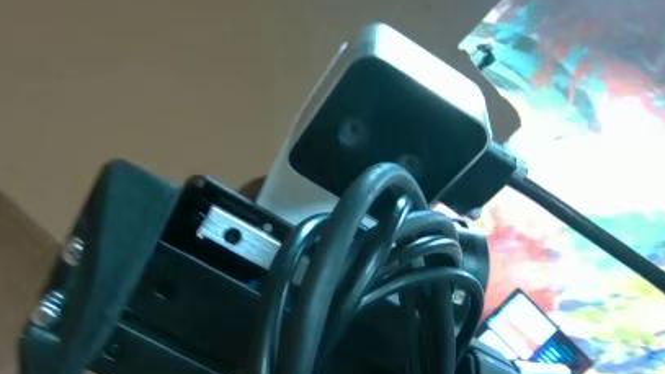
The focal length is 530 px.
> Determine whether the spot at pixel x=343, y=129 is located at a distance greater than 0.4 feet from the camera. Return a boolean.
True
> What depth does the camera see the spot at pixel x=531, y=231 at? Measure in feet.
8.5 feet
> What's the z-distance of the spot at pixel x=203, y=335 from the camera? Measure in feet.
0.5 feet
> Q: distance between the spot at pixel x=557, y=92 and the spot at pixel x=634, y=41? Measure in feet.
1.2 feet
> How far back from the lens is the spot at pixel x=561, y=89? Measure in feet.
8.1 feet
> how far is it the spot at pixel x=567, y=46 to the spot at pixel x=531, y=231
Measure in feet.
2.7 feet
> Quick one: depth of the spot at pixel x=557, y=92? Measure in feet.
8.1 feet
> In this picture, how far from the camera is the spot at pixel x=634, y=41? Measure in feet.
8.0 feet
